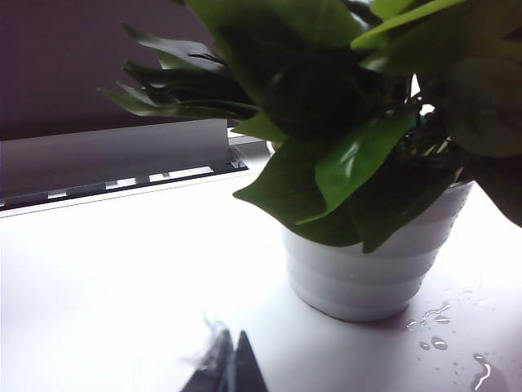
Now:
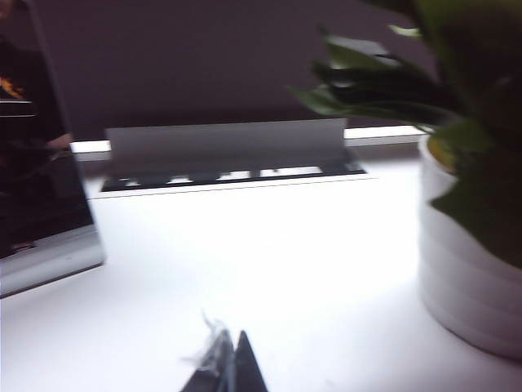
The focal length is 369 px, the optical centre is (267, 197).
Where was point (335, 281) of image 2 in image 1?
[215, 279]
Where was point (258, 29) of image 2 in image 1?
[125, 30]
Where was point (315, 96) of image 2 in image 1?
[132, 98]
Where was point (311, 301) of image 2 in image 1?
[190, 303]
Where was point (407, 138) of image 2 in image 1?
hidden
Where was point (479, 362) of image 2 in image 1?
[342, 334]
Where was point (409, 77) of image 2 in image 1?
[220, 77]
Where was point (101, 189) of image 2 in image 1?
out of view
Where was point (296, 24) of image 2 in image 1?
[166, 25]
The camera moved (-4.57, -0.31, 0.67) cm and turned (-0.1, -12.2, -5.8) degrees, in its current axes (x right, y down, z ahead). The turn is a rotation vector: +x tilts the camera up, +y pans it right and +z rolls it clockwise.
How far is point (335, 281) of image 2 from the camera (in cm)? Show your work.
In image 1: (215, 279)
Lens distortion: small
Corrected for the turn = (215, 279) rotated by (0.1, 12.2, 5.8) degrees = (286, 276)
Disparity in x = 286 - 335 = -49 px
Pixels from centre = 286 - 267 = 19 px
Depth = (focal length × move right - pixels from centre × move ahead) / disparity = (369 × (-4.57) - 19 × 0.67) / (-49) = (-1686.33 - 12.73) / (-49) = -1699.06 / (-49) = 34.7 cm
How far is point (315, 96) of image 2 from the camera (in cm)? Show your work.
In image 1: (132, 98)
Lens distortion: small
Corrected for the turn = (132, 98) rotated by (0.1, 12.2, 5.8) degrees = (226, 94)
Disparity in x = 226 - 315 = -89 px
Pixels from centre = 226 - 267 = -41 px
Depth = (focal length × move right - pixels from centre × move ahead) / disparity = (369 × (-4.57) - (-41) × 0.67) / (-89) = (-1686.33 - (-27.47)) / (-89) = -1658.86 / (-89) = 18.6 cm
